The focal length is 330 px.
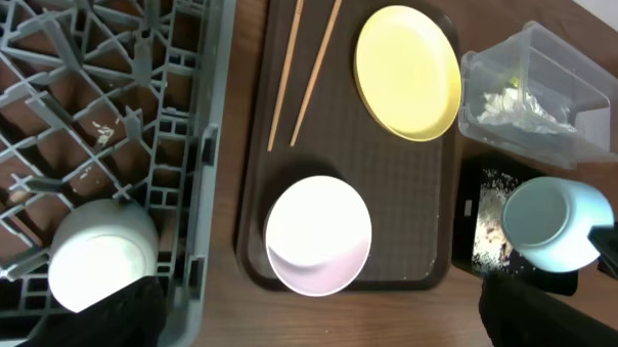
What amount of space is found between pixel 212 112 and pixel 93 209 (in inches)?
4.49

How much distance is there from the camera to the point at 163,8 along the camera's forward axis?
0.322 m

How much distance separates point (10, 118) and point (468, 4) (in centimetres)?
61.3

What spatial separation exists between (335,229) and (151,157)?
203mm

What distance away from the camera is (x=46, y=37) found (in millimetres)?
282

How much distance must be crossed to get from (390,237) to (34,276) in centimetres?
36.2

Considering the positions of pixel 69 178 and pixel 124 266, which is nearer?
pixel 124 266

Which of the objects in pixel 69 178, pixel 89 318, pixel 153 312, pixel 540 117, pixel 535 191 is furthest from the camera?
pixel 540 117

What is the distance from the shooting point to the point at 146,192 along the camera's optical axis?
302mm

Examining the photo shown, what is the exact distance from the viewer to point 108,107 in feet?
0.990

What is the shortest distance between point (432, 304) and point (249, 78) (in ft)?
1.248

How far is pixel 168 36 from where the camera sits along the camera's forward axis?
1.045ft

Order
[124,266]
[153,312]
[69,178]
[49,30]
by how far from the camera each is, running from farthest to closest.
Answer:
[69,178]
[49,30]
[124,266]
[153,312]

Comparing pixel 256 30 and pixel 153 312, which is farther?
pixel 256 30

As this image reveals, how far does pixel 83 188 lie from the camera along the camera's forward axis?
11.40 inches

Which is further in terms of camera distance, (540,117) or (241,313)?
(540,117)

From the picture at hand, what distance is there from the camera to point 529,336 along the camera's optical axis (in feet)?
0.238

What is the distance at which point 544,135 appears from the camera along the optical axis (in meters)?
0.509

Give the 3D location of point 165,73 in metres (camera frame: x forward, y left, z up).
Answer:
(0.313, 0.135, 0.094)

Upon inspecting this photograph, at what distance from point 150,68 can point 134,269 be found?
0.575 ft

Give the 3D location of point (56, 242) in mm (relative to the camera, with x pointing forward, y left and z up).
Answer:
(218, 164, -45)

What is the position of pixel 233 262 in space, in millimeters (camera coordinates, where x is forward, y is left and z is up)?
(343, 77, -91)

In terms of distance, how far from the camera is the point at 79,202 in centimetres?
28.8
